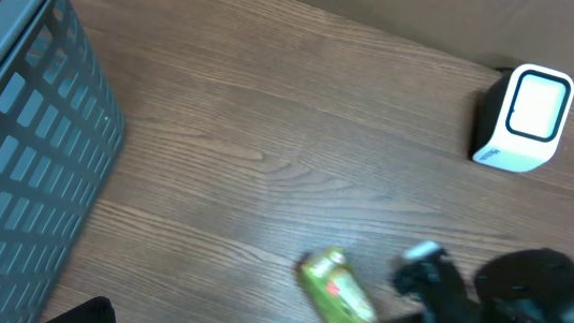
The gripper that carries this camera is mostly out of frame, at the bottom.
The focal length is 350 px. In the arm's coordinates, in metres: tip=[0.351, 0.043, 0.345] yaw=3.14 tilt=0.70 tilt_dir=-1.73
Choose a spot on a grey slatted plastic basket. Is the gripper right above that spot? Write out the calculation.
Grey slatted plastic basket: at (35, 132)
Going straight down, the gripper lands at: (250, 286)
Error right in the picture ≈ -0.168 m
Error up in the picture ≈ 0.113 m
Picture right, in the arm's axes = (cos(yaw), sin(yaw)) = (cos(3.14), sin(3.14)) = (-1.000, 0.002)
Picture up, in the arm's axes = (-sin(yaw), cos(yaw)) = (-0.002, -1.000)
Move = error right × picture right + error up × picture up = -0.168 × (-1.000, 0.002) + 0.113 × (-0.002, -1.000) = (0.168, -0.113) m
Goal = tip + move = (0.351, 0.043) + (0.168, -0.113) = (0.519, -0.070) m
Distance to move = √(0.168² + (-0.113)²) = 0.202 m
Lined up (within 0.02 m)? 0.202 ≥ 0.02, so no
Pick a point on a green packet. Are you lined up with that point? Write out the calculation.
Green packet: at (328, 282)
Going straight down, the gripper lands at: (250, 286)
Error right in the picture ≈ 0.088 m
Error up in the picture ≈ 0.006 m
Picture right, in the arm's axes = (cos(yaw), sin(yaw)) = (cos(3.14), sin(3.14)) = (-1.000, 0.002)
Picture up, in the arm's axes = (-sin(yaw), cos(yaw)) = (-0.002, -1.000)
Move = error right × picture right + error up × picture up = 0.088 × (-1.000, 0.002) + 0.006 × (-0.002, -1.000) = (-0.088, -0.006) m
Goal = tip + move = (0.351, 0.043) + (-0.088, -0.006) = (0.263, 0.037) m
Distance to move = √((-0.088)² + (-0.006)²) = 0.088 m
Lined up (within 0.02 m)? 0.088 ≥ 0.02, so no
